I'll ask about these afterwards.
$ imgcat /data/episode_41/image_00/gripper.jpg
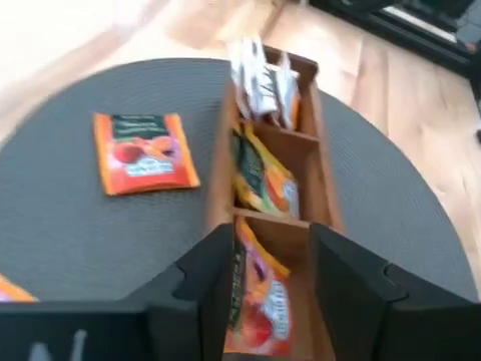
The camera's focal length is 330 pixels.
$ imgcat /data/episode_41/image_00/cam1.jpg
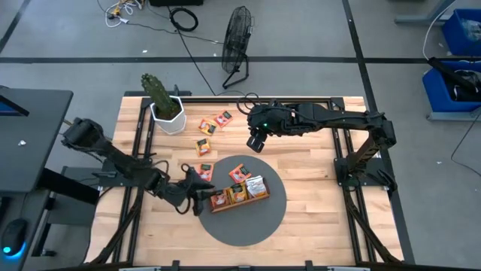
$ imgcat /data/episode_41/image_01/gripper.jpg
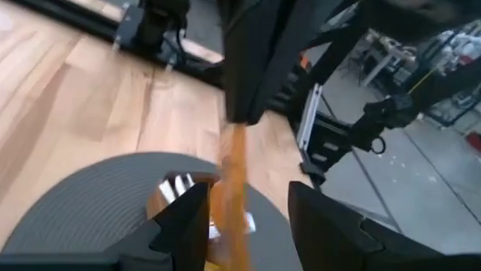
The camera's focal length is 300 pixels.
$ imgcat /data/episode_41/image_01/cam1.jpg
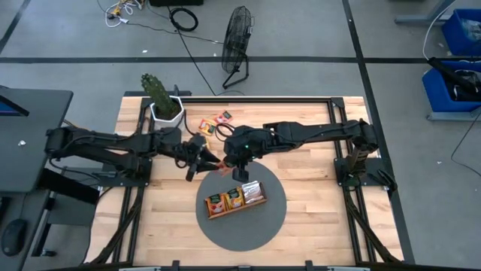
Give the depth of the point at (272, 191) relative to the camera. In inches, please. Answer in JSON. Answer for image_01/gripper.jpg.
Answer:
{"result_in": 19.5}
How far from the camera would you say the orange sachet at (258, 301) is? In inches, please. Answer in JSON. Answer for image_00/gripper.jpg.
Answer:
{"result_in": 6.6}
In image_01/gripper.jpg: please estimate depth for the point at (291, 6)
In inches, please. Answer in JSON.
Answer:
{"result_in": 4.1}
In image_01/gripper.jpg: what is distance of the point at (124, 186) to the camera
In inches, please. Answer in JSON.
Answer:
{"result_in": 13.7}
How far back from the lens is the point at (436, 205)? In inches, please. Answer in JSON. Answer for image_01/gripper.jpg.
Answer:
{"result_in": 123.8}
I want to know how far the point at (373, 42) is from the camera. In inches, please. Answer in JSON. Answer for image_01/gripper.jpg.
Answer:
{"result_in": 209.0}
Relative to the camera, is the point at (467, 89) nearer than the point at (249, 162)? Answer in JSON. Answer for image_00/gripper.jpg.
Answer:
{"result": false}
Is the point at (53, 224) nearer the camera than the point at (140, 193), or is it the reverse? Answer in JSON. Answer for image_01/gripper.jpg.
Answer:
{"result": "point at (53, 224)"}
